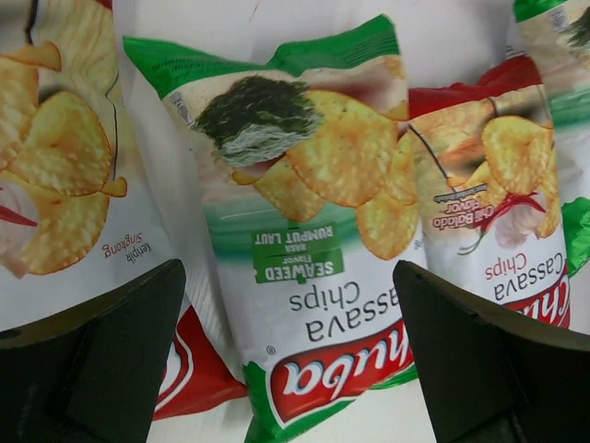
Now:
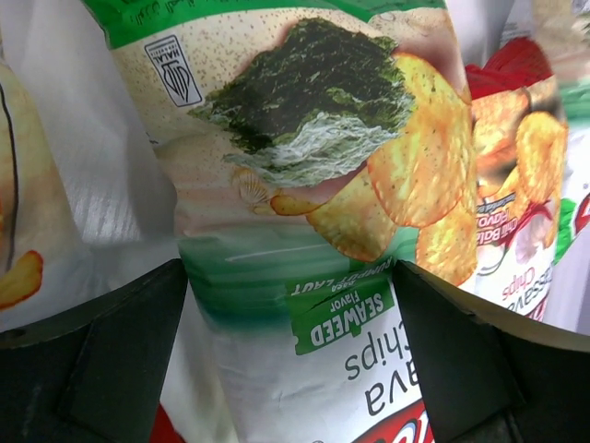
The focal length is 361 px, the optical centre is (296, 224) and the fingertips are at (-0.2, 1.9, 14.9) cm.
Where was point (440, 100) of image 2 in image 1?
[351, 117]
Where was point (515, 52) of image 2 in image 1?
[505, 68]
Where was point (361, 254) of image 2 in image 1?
[295, 216]
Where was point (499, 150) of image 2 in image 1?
[463, 148]
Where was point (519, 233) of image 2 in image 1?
[498, 219]
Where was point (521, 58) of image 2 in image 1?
[509, 73]
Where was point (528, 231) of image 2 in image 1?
[511, 219]
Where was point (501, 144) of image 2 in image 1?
[466, 143]
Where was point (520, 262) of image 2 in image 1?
[504, 246]
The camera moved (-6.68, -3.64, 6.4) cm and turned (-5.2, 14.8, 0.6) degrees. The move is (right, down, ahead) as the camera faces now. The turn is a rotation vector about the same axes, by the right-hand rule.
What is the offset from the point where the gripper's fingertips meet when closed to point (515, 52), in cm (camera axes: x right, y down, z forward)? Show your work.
Match in image 1: (505, 68)
Lens distortion: small
Corrected for the turn = (505, 68) rotated by (5.2, -14.8, -0.6) degrees = (399, 45)
Shift in x = 399 − 515 = -116 px
Pixels from centre = 399 − 296 = 103 px
Depth = (focal length × move right − pixels from centre × move ahead) ÷ shift = (361 × (-6.68) − 103 × 6.4) ÷ (-116) = (-2411.48 − 659.2) ÷ (-116) = -3070.68 ÷ (-116) = 26.5 cm
Right of the camera ≈ 16.4 cm
Down from the camera ≈ -12.9 cm
From the fingertips = (right, down, depth) − fingertips = (16.4, -12.9, 26.5) − (-0.2, 1.9, 14.9) = (16.6, -14.8, 11.6) cm
Between the fingers? no
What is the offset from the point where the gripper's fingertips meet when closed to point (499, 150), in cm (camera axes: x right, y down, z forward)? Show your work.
Match in image 1: (463, 148)
Lens distortion: small
Corrected for the turn = (463, 148) rotated by (5.2, -14.8, -0.6) degrees = (361, 119)
Shift in x = 361 − 499 = -138 px
Pixels from centre = 361 − 296 = 65 px
Depth = (focal length × move right − pixels from centre × move ahead) ÷ shift = (361 × (-6.68) − 65 × 6.4) ÷ (-138) = (-2411.48 − 416) ÷ (-138) = -2827.48 ÷ (-138) = 20.5 cm
Right of the camera ≈ 11.7 cm
Down from the camera ≈ -4.3 cm
From the fingertips = (right, down, depth) − fingertips = (11.7, -4.3, 20.5) − (-0.2, 1.9, 14.9) = (11.9, -6.2, 5.6) cm
Between the fingers? no
